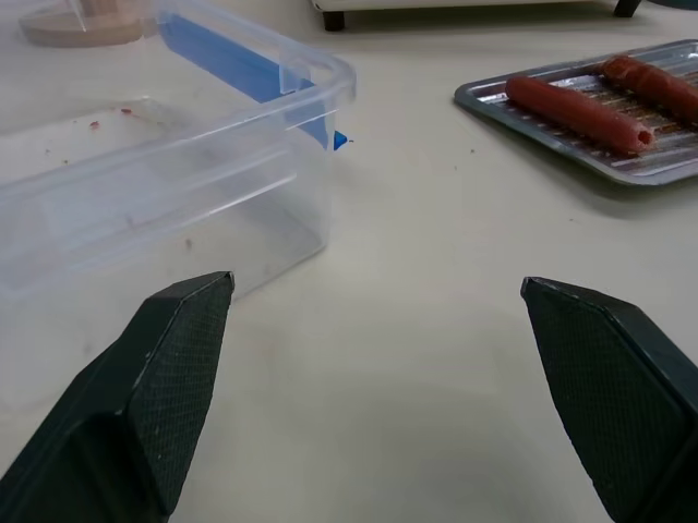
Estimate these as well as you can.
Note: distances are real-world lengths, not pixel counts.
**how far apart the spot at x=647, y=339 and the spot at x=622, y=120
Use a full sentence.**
The actual distance between the spot at x=647, y=339 and the spot at x=622, y=120 is close to 19.3 cm.

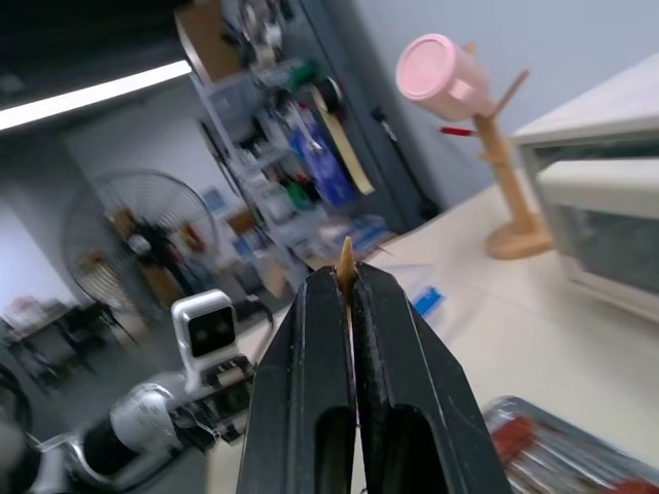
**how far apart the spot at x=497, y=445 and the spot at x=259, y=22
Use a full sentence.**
The actual distance between the spot at x=497, y=445 and the spot at x=259, y=22 is close to 147.6 cm.

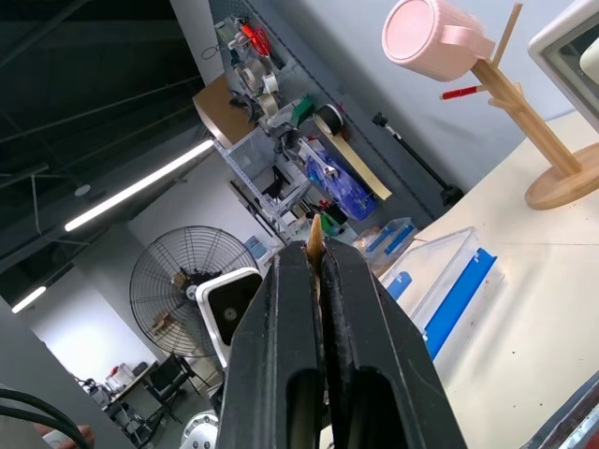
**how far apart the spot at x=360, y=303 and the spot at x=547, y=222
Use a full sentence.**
The actual distance between the spot at x=360, y=303 and the spot at x=547, y=222 is close to 50.6 cm.

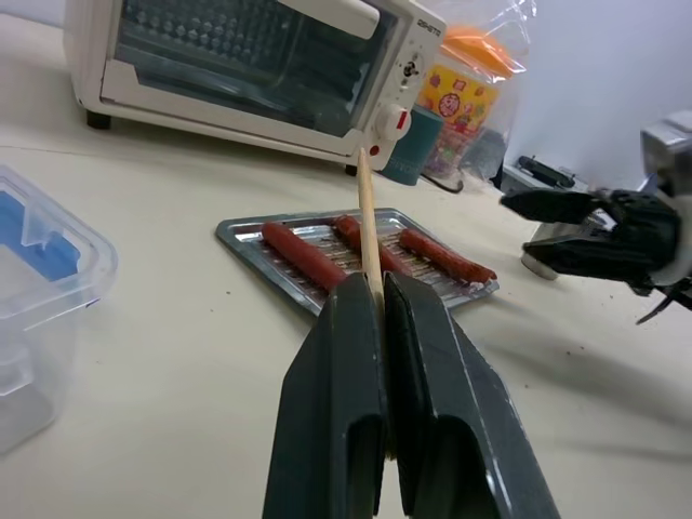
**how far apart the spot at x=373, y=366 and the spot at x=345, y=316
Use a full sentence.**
The actual distance between the spot at x=373, y=366 and the spot at x=345, y=316 is close to 1.2 cm.

